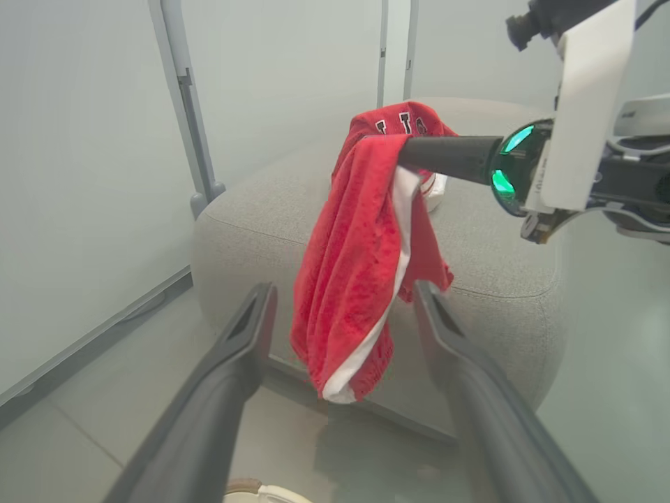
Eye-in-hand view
<question>How far is the seat located at [252, 223] away from the trimmed garment located at [350, 279]?</question>
<answer>31.9 cm</answer>
<question>How far does the camera sit from the trimmed garment located at [350, 279]?</question>
<answer>22.2 cm</answer>
<question>What distance separates the seat located at [252, 223] from the camera?</question>
<answer>50.7 cm</answer>
<question>From the spot at pixel [185, 146], how far is the spot at pixel [95, 214]?</question>
<answer>25.1 cm</answer>
<question>which is deeper the spot at pixel [532, 219] or the spot at pixel [112, 297]</question>
<answer>the spot at pixel [112, 297]</answer>
<question>100 cm: is the spot at pixel [549, 402] farther than that from the camera? Return a boolean.</question>
<answer>false</answer>
<question>I need to know: is the spot at pixel [631, 276] nearer the camera than the spot at pixel [183, 124] is? Return a boolean.</question>
<answer>false</answer>
<question>Which one is farther, camera-wise: the spot at pixel [185, 146] or the spot at pixel [95, 214]?</question>
<answer>the spot at pixel [185, 146]</answer>
